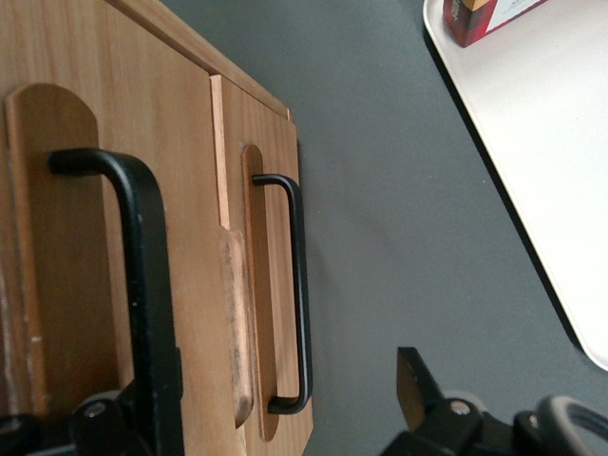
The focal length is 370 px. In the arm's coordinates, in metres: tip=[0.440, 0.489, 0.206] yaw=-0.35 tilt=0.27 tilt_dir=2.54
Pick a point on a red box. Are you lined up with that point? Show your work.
Red box: at (471, 19)
Spot straight below the gripper: (358, 266)
Error right in the picture ≈ 0.098 m
Error up in the picture ≈ 0.202 m
Picture right, in the arm's axes = (cos(yaw), sin(yaw)) = (cos(-0.35), sin(-0.35)) = (0.939, -0.343)
Picture up, in the arm's axes = (-sin(yaw), cos(yaw)) = (0.343, 0.939)
Move = error right · picture right + error up · picture up = 0.098 · (0.939, -0.343) + 0.202 · (0.343, 0.939) = (0.161, 0.156) m
New position = tip + move = (0.440, 0.489) + (0.161, 0.156) = (0.601, 0.645) m
Distance to move = √(0.161² + 0.156²) = 0.224 m
Lined up (within 0.02 m)? 0.224 ≥ 0.02, so no
